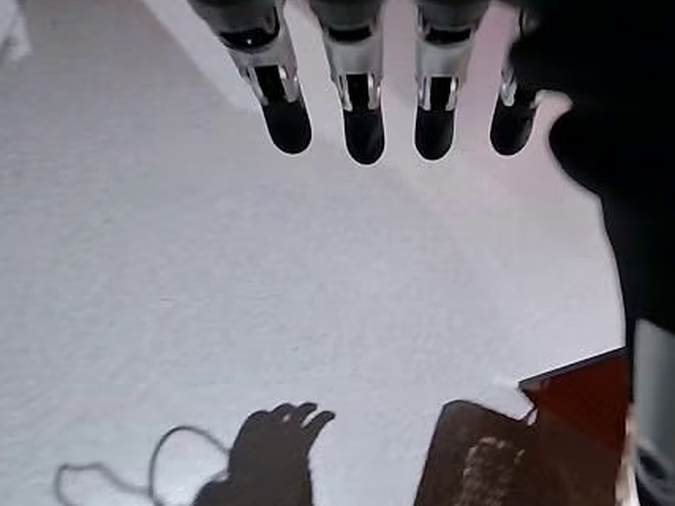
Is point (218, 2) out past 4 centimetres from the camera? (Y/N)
Y
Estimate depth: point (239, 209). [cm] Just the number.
62.9
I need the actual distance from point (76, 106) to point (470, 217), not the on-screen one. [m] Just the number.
0.540
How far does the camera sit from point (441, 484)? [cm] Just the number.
49.8
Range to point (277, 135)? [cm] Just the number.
16.5
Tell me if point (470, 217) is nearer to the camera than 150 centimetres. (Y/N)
Y
